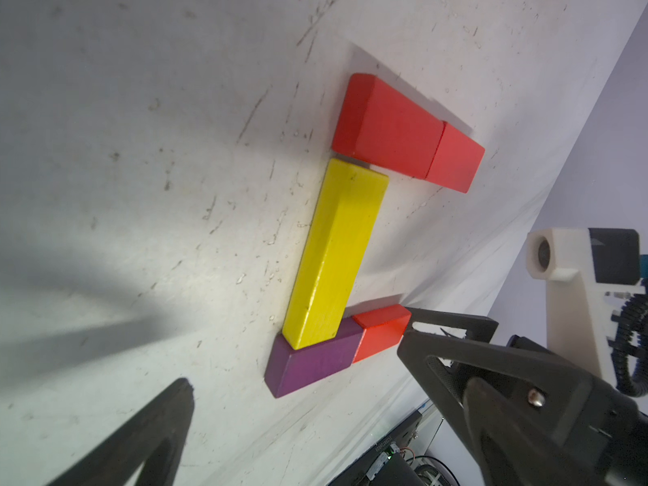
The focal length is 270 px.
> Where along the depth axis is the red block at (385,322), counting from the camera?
approximately 192 millimetres
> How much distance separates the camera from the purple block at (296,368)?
approximately 145 millimetres
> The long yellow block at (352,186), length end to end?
approximately 88 millimetres
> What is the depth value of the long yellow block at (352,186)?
approximately 116 millimetres
